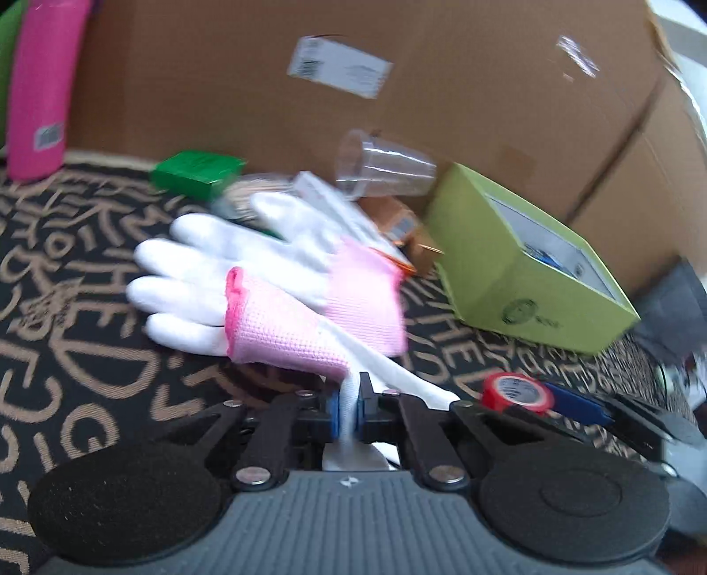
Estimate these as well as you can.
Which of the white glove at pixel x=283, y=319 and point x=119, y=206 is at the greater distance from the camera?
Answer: That's point x=119, y=206.
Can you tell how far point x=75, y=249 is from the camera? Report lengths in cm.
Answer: Approximately 15.6 centimetres.
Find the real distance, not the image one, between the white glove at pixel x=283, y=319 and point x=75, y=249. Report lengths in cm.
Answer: The distance is about 15.9 centimetres.
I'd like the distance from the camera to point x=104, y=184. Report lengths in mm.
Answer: It's roughly 206 millimetres from the lens.
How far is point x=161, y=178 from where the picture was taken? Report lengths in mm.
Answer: The depth is 228 millimetres.
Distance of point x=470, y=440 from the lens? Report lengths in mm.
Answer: Around 74 millimetres.
